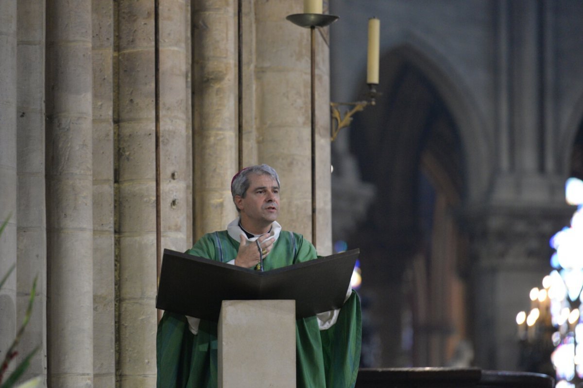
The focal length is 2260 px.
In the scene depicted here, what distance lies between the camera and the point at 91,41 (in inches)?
410

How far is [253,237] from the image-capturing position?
25.1ft

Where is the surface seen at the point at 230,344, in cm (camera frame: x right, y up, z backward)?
(-18, -43, -650)

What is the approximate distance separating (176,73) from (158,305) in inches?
165

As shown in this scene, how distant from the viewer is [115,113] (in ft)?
35.9

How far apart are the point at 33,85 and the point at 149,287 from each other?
59.0 inches

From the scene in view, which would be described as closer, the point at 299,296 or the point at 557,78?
the point at 299,296

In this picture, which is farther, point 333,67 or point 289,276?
point 333,67

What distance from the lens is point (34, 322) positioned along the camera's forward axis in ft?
30.7

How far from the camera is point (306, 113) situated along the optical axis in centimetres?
1318

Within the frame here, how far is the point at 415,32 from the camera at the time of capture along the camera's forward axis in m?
31.9

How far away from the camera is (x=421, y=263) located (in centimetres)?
5403

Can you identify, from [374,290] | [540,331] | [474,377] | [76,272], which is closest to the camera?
[76,272]

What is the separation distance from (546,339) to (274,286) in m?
20.5

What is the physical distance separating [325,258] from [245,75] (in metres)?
6.19

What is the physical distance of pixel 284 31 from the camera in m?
13.1

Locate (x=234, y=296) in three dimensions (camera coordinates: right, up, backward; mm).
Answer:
(-168, -303, -6684)

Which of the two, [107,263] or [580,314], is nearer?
[107,263]

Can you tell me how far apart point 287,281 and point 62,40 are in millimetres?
3766

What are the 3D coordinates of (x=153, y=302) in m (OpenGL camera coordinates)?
(-0.65, -0.52, -10.74)

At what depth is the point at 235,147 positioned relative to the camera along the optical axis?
1223 cm

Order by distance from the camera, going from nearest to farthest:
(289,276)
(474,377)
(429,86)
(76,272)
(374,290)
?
1. (289,276)
2. (76,272)
3. (474,377)
4. (429,86)
5. (374,290)

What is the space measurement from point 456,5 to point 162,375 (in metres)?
24.9
